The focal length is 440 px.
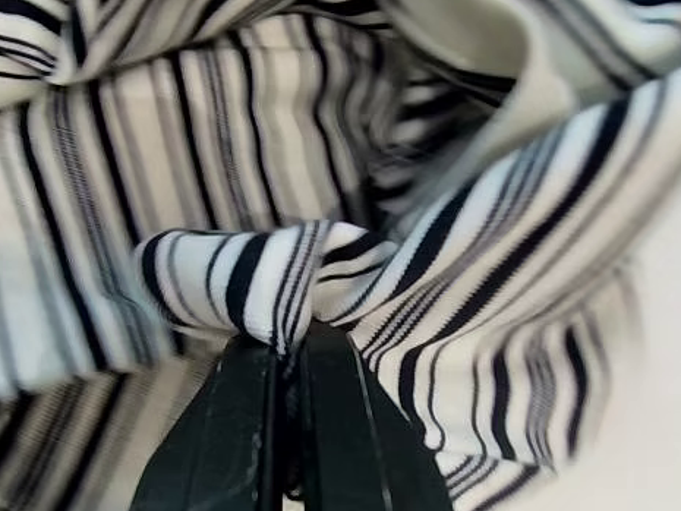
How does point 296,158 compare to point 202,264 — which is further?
point 296,158

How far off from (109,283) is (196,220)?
2.9 centimetres

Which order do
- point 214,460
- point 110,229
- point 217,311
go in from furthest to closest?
point 110,229, point 217,311, point 214,460

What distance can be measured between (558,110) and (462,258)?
3.6cm

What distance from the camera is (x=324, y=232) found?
8.8 centimetres

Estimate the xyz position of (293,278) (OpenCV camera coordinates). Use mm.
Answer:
(-9, 4, 82)

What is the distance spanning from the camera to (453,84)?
0.13m

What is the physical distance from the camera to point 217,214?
0.12 meters

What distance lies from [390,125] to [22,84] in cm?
9.8

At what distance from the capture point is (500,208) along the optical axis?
9.6cm

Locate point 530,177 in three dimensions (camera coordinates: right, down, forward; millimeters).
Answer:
(37, -15, 95)

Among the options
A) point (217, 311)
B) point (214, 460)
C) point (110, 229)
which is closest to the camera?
point (214, 460)

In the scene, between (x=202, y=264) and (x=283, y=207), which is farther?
(x=283, y=207)

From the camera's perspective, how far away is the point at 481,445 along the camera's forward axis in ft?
0.42

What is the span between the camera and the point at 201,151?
0.412ft

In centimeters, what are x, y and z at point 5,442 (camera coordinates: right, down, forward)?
(-8.2, 4.6, 9.8)

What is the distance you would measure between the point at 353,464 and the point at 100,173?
10.4 cm

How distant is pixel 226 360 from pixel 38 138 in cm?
8.9

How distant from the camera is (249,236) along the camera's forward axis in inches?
3.66

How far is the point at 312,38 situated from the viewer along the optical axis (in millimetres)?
132

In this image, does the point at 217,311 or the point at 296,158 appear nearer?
the point at 217,311

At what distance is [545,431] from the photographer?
13.7 centimetres
